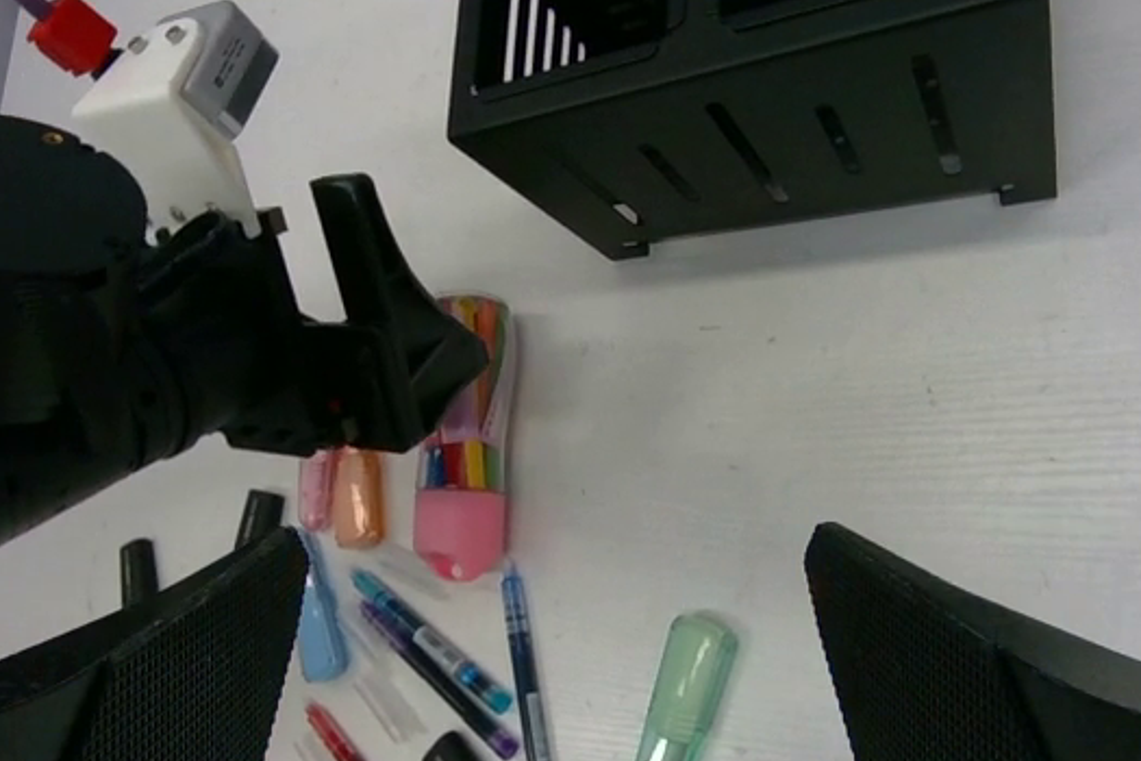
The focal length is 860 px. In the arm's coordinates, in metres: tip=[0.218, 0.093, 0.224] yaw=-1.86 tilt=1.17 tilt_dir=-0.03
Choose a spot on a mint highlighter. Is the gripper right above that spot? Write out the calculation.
Mint highlighter: at (683, 716)
Going straight down, the gripper lands at: (857, 566)
Offset right in the picture ≈ -0.068 m
Offset up in the picture ≈ -0.058 m
Picture right, in the arm's axes = (cos(yaw), sin(yaw)) = (cos(-1.86), sin(-1.86)) = (-0.285, -0.958)
Picture up, in the arm's axes = (-sin(yaw), cos(yaw)) = (0.958, -0.285)
Move = offset right × picture right + offset up × picture up = -0.068 × (-0.285, -0.958) + (-0.058) × (0.958, -0.285) = (-0.036, 0.082) m
Goal = tip + move = (0.218, 0.093) + (-0.036, 0.082) = (0.182, 0.175) m
Length of the move = √((-0.036)² + 0.082²) = 0.090 m
Lined up (within 0.02 m)? 0.090 ≥ 0.02, so no
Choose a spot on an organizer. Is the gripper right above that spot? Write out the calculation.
Organizer: at (766, 33)
Going straight down, the gripper lands at: (857, 566)
Offset right in the picture ≈ 0.017 m, after correcting for the viewing angle (in raw pixels, the point is left of the landing spot)
Offset up in the picture ≈ 0.147 m
Picture right, in the arm's axes = (cos(yaw), sin(yaw)) = (cos(-1.86), sin(-1.86)) = (-0.285, -0.958)
Picture up, in the arm's axes = (-sin(yaw), cos(yaw)) = (0.958, -0.285)
Move = offset right × picture right + offset up × picture up = 0.017 × (-0.285, -0.958) + 0.147 × (0.958, -0.285) = (0.136, -0.058) m
Goal = tip + move = (0.218, 0.093) + (0.136, -0.058) = (0.354, 0.035) m
Length of the move = √(0.136² + (-0.058)²) = 0.148 m
Lined up (within 0.02 m)? 0.148 ≥ 0.02, so no
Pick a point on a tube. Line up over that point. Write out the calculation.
Tube: at (466, 451)
Going straight down, the gripper lands at: (857, 566)
Offset right in the picture ≈ -0.161 m
Offset up in the picture ≈ 0.055 m
Picture right, in the arm's axes = (cos(yaw), sin(yaw)) = (cos(-1.86), sin(-1.86)) = (-0.285, -0.958)
Picture up, in the arm's axes = (-sin(yaw), cos(yaw)) = (0.958, -0.285)
Move = offset right × picture right + offset up × picture up = -0.161 × (-0.285, -0.958) + 0.055 × (0.958, -0.285) = (0.099, 0.139) m
Goal = tip + move = (0.218, 0.093) + (0.099, 0.139) = (0.317, 0.232) m
Length of the move = √(0.099² + 0.139²) = 0.171 m
Already lined up (within 0.02 m)? 0.171 ≥ 0.02, so no
